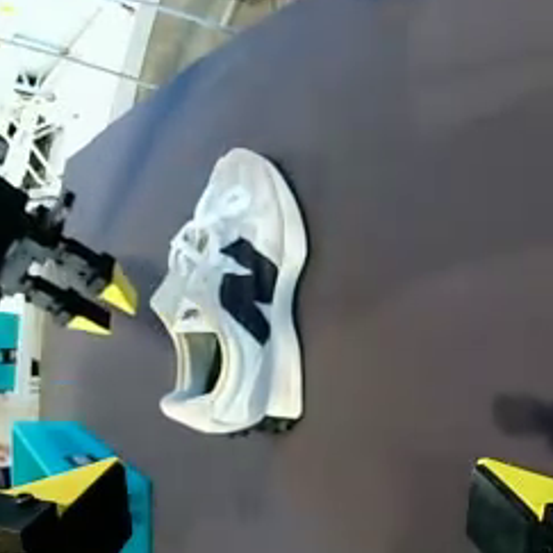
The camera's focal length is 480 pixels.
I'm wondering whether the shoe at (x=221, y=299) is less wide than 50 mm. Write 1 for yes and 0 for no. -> 0
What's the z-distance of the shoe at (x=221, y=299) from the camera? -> Its depth is about 412 mm.
